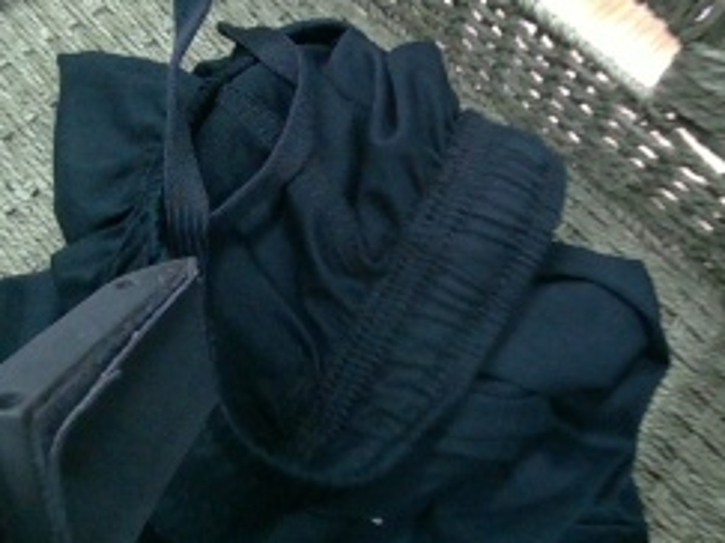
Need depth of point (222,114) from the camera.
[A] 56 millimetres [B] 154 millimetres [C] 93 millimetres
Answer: [B]
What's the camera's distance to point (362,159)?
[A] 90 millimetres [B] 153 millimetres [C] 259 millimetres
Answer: [B]
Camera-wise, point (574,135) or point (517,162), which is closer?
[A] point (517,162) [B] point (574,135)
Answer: [A]
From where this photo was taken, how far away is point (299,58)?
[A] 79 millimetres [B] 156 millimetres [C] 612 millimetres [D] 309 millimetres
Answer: [B]
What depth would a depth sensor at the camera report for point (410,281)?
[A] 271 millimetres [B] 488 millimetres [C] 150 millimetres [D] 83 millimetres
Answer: [C]
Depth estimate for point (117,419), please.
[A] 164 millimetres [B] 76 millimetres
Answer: [B]
